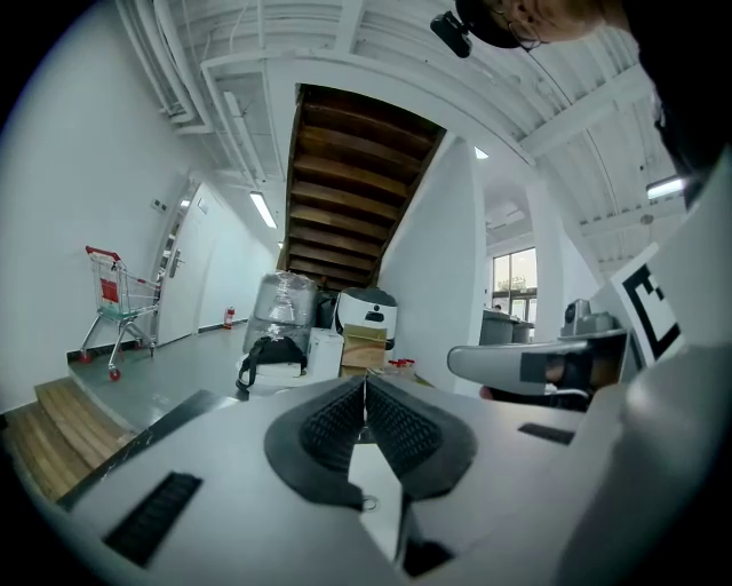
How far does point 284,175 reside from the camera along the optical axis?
184.6 cm

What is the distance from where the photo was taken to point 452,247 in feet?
3.697

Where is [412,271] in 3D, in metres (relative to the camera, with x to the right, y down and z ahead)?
(0.469, -0.196, 1.655)

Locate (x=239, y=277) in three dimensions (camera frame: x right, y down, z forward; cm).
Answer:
(-270.3, -30.7, 324.2)

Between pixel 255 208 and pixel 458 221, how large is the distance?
3.840 meters

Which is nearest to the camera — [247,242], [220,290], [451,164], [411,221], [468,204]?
[468,204]

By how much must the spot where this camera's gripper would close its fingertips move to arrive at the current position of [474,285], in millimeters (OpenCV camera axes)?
(615, -88, 775)

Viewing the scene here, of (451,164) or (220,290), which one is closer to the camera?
(451,164)

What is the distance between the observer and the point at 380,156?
1310 millimetres

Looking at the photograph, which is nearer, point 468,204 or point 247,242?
point 468,204

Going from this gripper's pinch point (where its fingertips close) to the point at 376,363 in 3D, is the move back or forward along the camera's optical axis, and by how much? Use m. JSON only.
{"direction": "forward", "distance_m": 1.077}

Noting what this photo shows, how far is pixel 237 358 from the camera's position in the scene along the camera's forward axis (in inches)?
71.20

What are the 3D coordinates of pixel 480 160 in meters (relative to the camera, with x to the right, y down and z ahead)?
(3.048, -3.442, 3.353)

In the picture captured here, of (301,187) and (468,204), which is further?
(301,187)

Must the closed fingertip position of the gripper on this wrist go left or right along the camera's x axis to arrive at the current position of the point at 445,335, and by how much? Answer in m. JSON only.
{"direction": "right", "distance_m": 0.513}

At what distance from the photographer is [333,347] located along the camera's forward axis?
3.483ft

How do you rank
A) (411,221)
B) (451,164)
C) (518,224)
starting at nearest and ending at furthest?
(451,164), (411,221), (518,224)

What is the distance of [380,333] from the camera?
4.274ft

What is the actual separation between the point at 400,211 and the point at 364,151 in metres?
0.722

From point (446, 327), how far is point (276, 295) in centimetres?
129.1

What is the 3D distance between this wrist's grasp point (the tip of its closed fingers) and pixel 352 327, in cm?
122.9

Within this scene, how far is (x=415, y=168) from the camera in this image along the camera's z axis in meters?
1.397

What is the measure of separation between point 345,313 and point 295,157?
5.063 feet

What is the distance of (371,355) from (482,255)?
0.982 metres

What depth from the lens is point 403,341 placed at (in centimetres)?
155.0

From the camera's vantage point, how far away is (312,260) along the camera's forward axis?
2.396 m

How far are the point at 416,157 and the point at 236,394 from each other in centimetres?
270.5
